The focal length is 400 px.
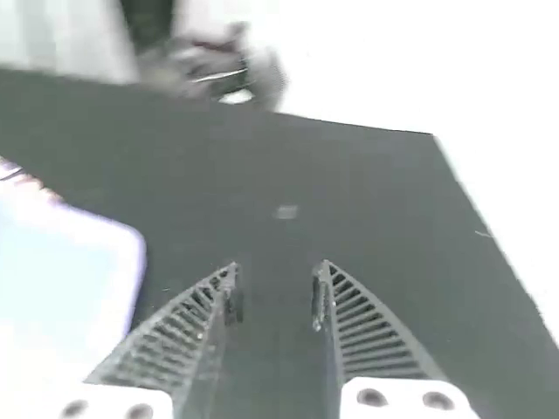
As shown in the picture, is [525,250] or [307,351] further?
[525,250]

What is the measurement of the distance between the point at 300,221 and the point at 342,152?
0.458ft

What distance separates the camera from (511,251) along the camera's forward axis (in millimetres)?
515

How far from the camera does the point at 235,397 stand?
0.307 m

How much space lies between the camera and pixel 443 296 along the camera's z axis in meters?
0.432

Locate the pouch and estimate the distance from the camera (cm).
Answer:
[61,288], 31.2 cm

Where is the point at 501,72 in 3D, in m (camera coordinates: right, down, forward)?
(0.315, -0.185, 0.548)

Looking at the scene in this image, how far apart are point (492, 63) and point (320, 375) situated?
49.4 cm

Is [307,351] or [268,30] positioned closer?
[307,351]

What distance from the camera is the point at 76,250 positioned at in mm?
333

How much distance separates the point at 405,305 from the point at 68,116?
1.315 feet

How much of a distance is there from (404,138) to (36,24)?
1.890 feet

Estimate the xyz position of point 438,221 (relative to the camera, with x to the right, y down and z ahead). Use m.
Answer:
(0.209, 0.020, 0.502)

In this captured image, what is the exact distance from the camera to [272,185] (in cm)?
44.6

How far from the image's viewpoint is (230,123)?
0.484 meters

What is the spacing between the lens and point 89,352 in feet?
0.957

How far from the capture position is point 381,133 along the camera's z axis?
22.49 inches

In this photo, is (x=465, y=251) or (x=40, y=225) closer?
(x=40, y=225)
